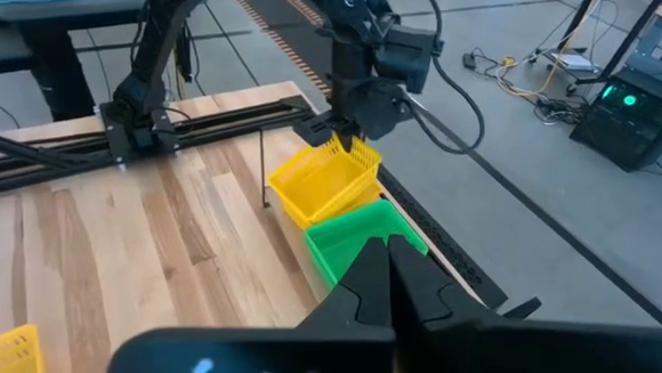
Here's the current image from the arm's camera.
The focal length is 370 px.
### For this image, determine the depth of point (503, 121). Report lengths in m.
Somewhere near 2.606 meters.

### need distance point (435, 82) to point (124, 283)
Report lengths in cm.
Looks like 275.5 centimeters.

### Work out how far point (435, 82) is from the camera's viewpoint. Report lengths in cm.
The camera is 289.1 centimeters from point (435, 82).

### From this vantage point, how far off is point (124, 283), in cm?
About 58.0 centimeters.

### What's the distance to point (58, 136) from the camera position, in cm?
Its depth is about 79.0 centimeters.

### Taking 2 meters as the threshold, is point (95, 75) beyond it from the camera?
Yes.

